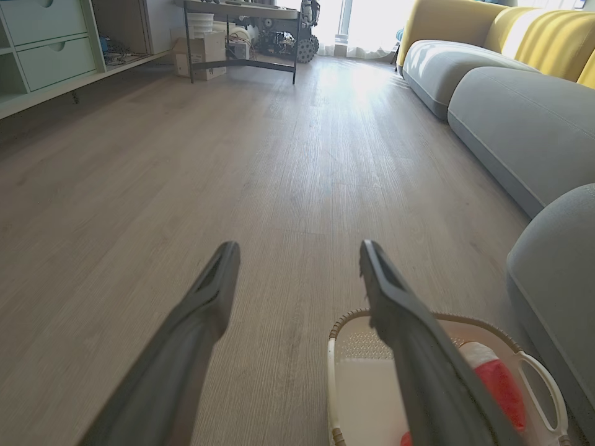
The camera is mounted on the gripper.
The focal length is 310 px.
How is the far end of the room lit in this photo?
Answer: It is brightly lit by daylight entering through a window.
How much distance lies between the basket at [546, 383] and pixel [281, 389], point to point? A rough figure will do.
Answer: roughly 0.4 metres
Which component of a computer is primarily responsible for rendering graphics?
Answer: The graphics processing unit (GPU).
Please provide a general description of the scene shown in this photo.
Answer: The photo shows an indoor room with a wood-look floor, a grey and yellow sofa along the right side, and a cabinet with pale green drawers on the left. Two dark gripper fingers extend into the foreground, near a cream basket containing a red and white item. A table and a bright window are visible in the background.
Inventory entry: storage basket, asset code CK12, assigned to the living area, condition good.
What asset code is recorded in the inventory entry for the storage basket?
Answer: CK12
